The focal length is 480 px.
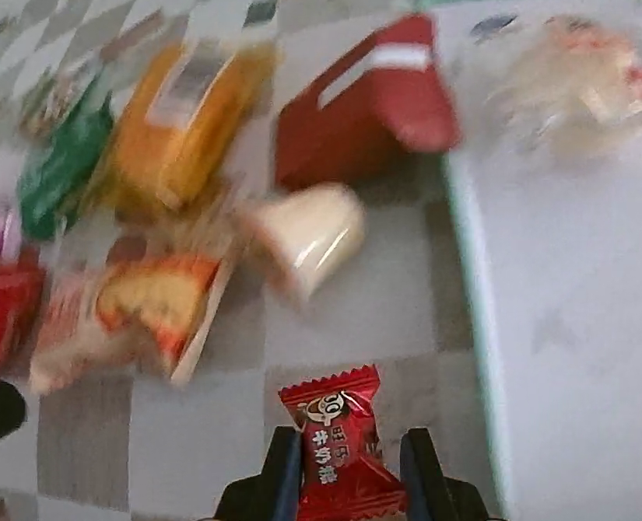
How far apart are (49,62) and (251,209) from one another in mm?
318

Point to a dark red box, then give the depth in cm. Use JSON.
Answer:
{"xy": [364, 109], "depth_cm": 15.2}

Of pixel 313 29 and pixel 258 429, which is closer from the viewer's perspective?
pixel 258 429

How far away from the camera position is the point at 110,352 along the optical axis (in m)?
0.171

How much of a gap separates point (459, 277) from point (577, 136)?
0.217ft

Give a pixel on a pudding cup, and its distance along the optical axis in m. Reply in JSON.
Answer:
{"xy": [313, 241], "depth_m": 0.155}

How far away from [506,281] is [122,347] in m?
0.142

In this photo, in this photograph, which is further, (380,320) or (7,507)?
(7,507)

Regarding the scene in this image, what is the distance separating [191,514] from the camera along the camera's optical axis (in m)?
0.162

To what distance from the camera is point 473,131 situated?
15.0cm

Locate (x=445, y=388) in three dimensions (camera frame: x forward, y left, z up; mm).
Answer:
(154, -42, -43)

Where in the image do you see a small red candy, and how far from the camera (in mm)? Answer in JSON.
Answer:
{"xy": [341, 452], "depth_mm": 110}

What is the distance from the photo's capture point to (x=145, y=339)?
0.519 ft

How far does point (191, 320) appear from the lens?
16.1cm

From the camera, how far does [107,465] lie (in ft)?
0.597

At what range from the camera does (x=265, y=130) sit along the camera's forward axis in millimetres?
221

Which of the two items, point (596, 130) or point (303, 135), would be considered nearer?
point (596, 130)

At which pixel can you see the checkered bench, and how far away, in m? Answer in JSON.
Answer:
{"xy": [212, 412], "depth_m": 0.176}

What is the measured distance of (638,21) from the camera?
0.181 meters

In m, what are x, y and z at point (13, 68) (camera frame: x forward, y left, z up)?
(0.367, 0.296, 0.194)

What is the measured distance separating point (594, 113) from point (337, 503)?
14.0 centimetres
